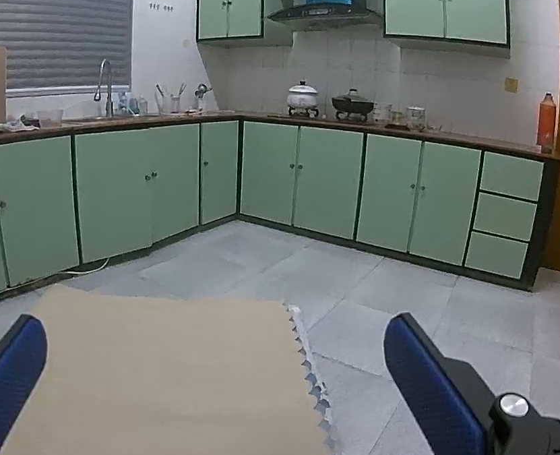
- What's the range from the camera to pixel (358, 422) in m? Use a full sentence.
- The range from the camera to pixel (358, 422) is 1.22 m.
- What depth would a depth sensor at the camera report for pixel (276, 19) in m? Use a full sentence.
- From where the picture was taken, pixel (276, 19) is about 2.71 m away.
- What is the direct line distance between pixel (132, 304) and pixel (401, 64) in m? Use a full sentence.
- The actual distance between pixel (132, 304) and pixel (401, 64) is close to 2.60 m.
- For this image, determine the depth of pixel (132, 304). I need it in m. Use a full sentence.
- The camera sees pixel (132, 304) at a depth of 0.84 m.
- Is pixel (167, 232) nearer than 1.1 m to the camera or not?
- No
